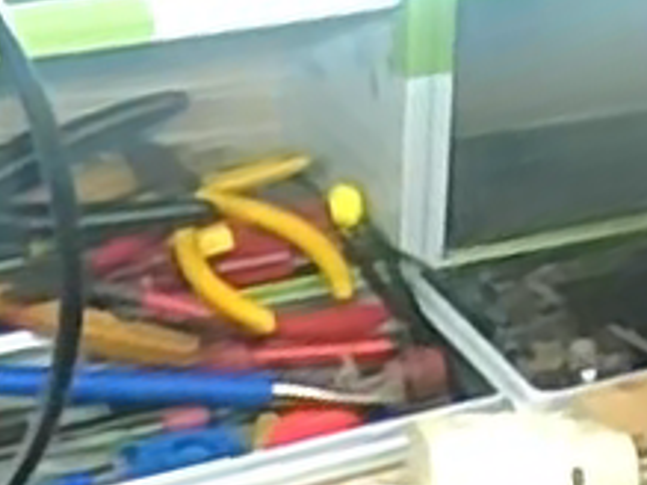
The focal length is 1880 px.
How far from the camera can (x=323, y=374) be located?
0.625 m

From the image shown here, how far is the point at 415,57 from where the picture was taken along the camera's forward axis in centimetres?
66.0

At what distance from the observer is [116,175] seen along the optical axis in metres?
0.709

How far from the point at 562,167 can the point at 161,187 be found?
0.243 m

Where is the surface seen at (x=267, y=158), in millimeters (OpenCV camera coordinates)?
(-21, -32, 731)

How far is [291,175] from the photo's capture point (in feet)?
2.404

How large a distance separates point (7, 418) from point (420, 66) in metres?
0.186

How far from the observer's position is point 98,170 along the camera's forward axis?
707 mm

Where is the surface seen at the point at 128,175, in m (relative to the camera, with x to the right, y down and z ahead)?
(-0.072, -0.024, 0.711)

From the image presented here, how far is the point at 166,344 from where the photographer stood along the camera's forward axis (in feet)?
2.069

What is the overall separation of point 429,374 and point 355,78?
0.419 feet

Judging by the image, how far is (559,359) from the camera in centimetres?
65.0

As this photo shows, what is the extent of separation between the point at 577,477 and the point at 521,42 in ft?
1.248

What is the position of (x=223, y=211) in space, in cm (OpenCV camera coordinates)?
(-3.6, -1.1, 68.8)

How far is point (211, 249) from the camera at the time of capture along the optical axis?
67.6 centimetres

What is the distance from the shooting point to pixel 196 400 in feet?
2.017
